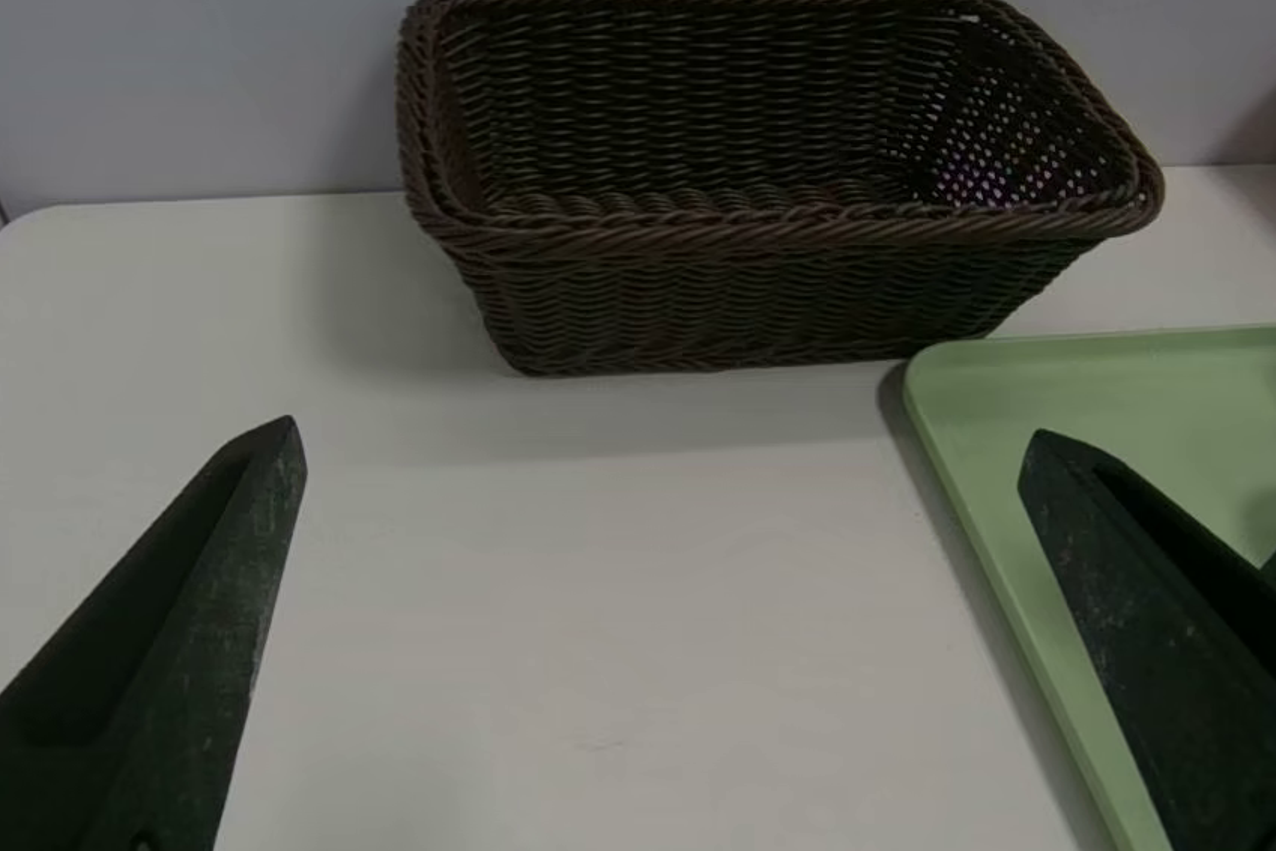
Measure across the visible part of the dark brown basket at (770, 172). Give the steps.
Actual span: about 29.6 cm
Opposite edges: (405, 184), (1151, 160)
Span in the image = sqrt((1151 - 405)^2 + (184 - 160)^2) = 746 px
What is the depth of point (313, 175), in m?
0.526
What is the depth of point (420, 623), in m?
0.348
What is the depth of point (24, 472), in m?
0.390
